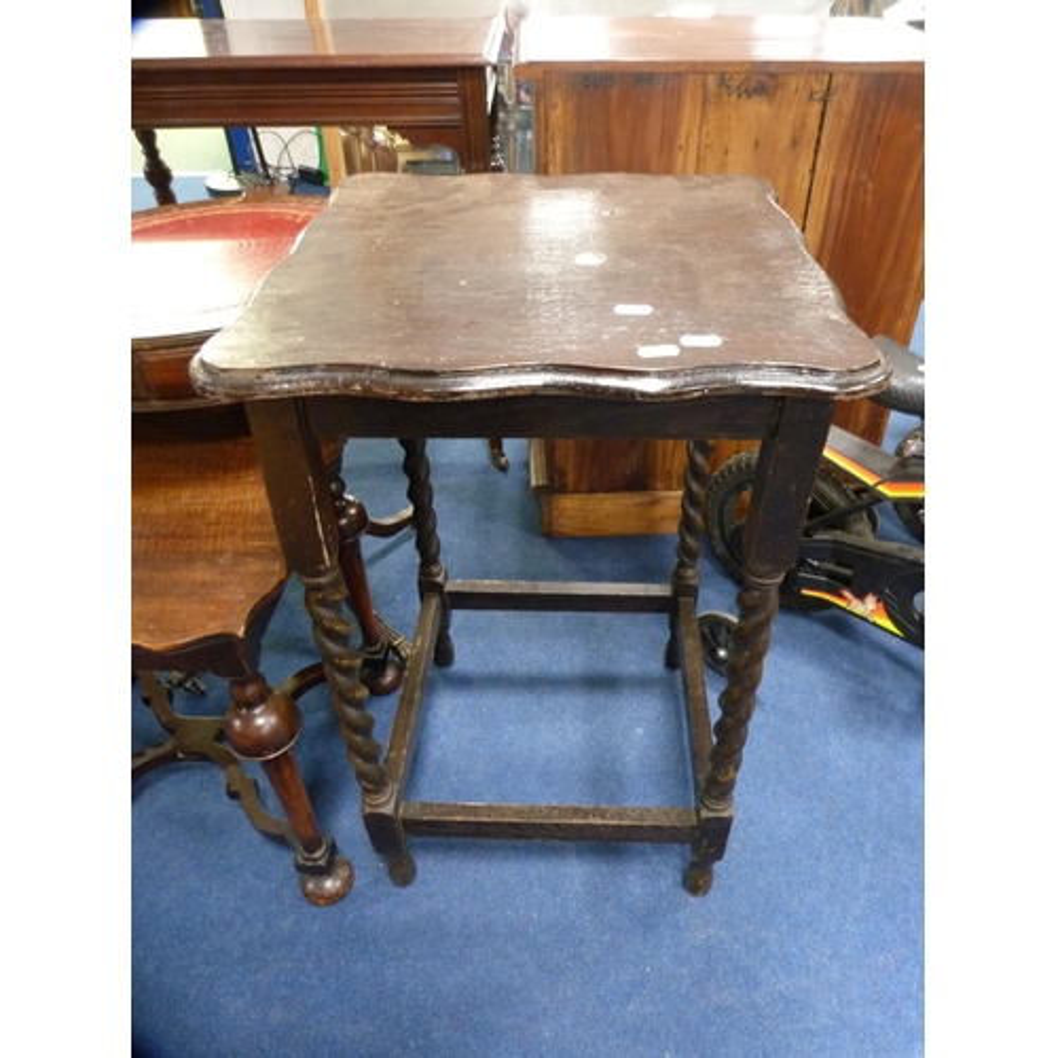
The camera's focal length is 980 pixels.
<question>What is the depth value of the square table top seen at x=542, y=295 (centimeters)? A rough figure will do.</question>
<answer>90</answer>
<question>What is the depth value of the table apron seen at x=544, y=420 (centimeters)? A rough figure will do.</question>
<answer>88</answer>
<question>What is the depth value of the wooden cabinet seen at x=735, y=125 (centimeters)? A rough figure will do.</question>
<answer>146</answer>
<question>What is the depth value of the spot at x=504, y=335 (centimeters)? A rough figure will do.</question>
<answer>84</answer>
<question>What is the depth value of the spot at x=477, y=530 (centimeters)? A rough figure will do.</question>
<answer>198</answer>
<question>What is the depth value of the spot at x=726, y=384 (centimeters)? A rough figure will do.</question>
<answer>80</answer>
